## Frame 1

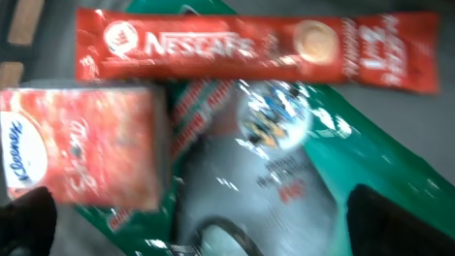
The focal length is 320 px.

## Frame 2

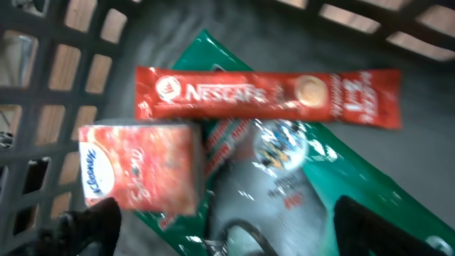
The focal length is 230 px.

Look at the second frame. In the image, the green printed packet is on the right.
